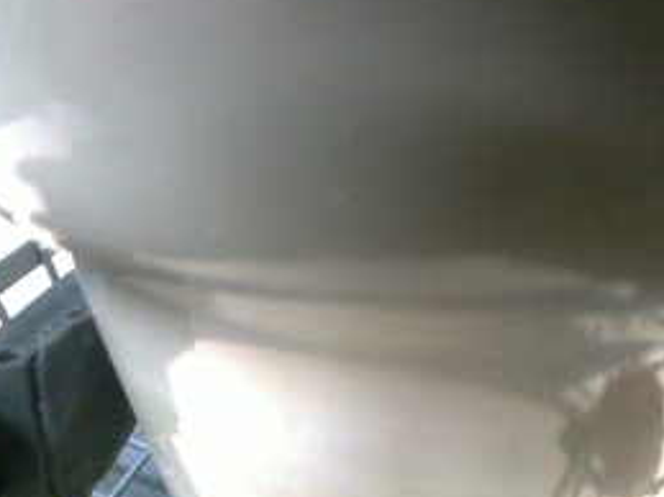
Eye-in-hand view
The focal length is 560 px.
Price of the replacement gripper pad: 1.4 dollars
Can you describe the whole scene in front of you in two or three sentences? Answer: A pale, smooth surface fills most of my view, blurry and very close, with its upper part in grey shadow and its lower part brightly lit. Something dark sits at the lower left, with thin bars and bright light near it. I can't tell for sure what the large pale object is.
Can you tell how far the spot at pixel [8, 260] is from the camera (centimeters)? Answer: 17.8 centimeters
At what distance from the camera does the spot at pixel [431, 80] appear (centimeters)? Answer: 4.1 centimeters
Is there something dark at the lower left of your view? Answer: Yes, there is.
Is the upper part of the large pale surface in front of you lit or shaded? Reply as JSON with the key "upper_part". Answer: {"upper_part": "shaded"}
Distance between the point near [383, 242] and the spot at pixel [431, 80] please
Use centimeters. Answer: 1.4 centimeters
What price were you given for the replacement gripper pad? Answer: 1.4 dollars
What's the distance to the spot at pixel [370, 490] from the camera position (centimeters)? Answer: 6.6 centimeters
